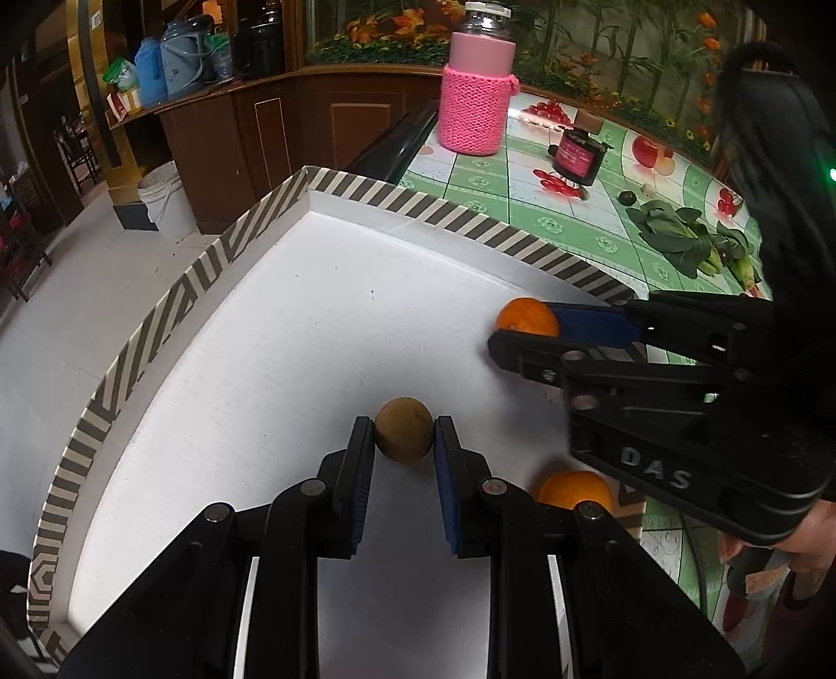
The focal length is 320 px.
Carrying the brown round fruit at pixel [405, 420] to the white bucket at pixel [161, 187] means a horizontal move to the left in the frame.
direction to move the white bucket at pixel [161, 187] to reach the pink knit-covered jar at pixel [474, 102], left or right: right
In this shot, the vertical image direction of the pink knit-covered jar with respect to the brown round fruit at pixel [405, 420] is up.
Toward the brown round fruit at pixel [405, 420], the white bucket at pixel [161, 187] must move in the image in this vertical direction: down.
